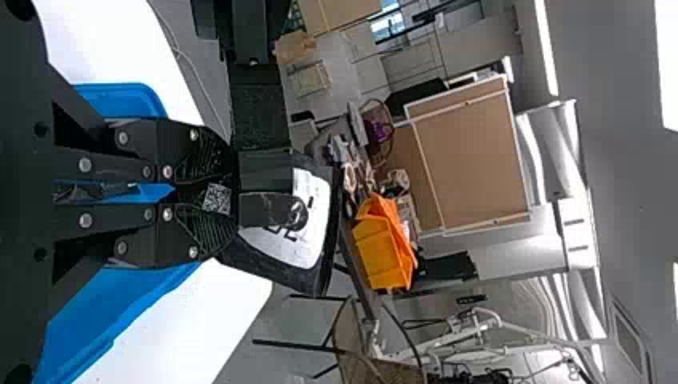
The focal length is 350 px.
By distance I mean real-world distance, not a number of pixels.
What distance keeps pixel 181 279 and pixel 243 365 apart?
1472 mm

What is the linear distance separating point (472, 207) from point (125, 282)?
10.722 feet

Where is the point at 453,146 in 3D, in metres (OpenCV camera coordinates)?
(1.009, -0.408, 3.196)

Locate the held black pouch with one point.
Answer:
(275, 274)

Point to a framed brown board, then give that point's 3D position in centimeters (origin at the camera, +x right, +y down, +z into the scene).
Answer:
(470, 160), at (117.1, -27.5, 319.6)

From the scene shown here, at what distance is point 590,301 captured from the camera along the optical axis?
14.797 feet

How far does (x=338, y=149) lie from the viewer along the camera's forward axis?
4.316ft

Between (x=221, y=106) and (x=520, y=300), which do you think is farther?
(x=520, y=300)

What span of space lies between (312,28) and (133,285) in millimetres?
2880

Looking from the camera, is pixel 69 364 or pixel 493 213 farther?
pixel 493 213

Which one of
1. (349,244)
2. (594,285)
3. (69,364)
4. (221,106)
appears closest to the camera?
(69,364)

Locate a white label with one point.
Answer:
(317, 208)

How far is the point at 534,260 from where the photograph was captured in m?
4.755

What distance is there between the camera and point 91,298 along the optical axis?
38.3cm

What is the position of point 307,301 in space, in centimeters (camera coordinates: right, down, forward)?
(-24.6, 76.0, 237.5)

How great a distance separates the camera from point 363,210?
4.513 ft

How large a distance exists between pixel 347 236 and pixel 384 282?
0.845ft

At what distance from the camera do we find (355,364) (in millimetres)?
1696

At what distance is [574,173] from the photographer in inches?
151.16

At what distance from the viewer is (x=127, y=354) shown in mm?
392
